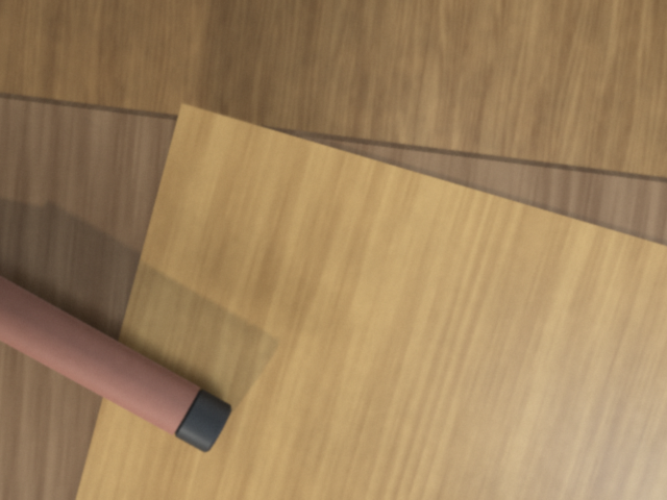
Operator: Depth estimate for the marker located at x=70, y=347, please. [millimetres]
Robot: 178
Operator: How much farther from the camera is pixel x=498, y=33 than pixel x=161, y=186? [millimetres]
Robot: 900
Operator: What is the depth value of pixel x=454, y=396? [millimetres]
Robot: 203
